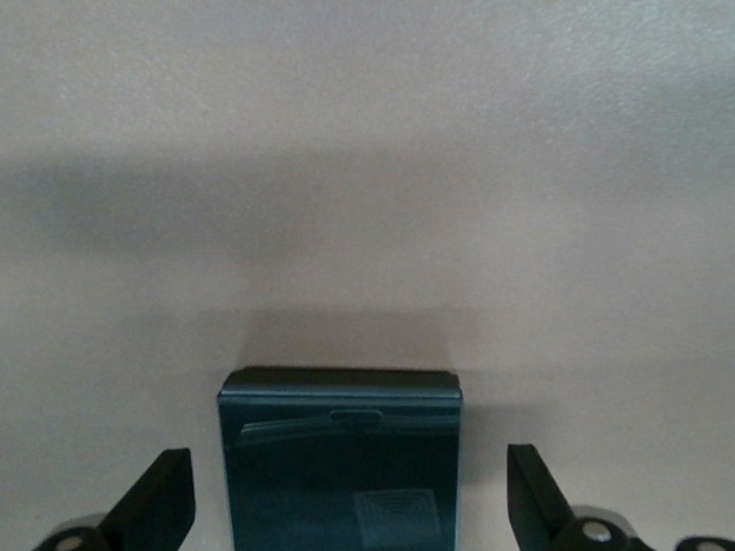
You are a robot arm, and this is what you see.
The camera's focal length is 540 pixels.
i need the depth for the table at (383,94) 14.5 cm
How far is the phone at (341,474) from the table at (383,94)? 11.1 cm
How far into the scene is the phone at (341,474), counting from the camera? 16.1 cm
